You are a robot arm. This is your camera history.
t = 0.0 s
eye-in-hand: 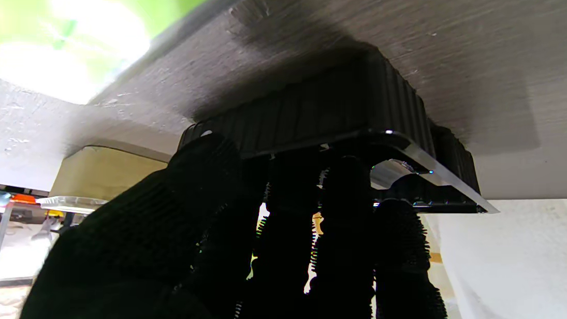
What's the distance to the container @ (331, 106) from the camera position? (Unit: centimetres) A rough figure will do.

I'd say 9 cm.

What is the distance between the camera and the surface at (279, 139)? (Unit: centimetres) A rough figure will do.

The camera is 10 cm from the surface at (279, 139).

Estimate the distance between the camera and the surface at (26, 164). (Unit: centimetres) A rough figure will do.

It's about 36 cm away.

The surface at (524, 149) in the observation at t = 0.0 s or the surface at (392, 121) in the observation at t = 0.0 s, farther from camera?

The surface at (524, 149) in the observation at t = 0.0 s sits farther back.

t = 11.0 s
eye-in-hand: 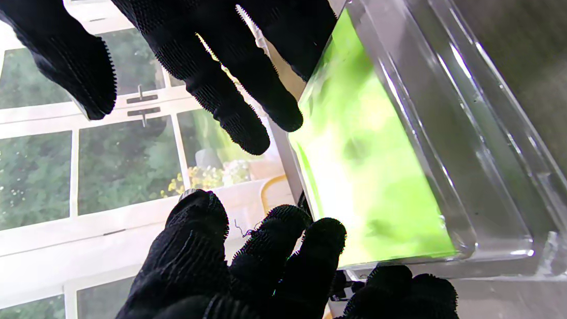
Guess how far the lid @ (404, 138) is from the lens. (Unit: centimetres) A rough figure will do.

Somewhere near 11 cm.

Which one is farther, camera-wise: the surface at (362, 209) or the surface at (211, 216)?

Looks like the surface at (362, 209).

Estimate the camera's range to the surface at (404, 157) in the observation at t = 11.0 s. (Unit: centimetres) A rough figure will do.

11 cm, roughly.

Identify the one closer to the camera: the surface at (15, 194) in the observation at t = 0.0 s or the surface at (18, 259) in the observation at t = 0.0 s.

I'd say the surface at (15, 194) in the observation at t = 0.0 s.

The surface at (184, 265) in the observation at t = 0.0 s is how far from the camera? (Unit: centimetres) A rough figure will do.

7 cm from the camera.

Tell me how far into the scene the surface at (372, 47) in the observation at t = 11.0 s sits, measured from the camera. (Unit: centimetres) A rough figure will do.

Somewhere near 12 cm.

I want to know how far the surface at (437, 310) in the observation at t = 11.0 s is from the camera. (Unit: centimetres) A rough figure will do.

It's roughly 9 cm from the lens.

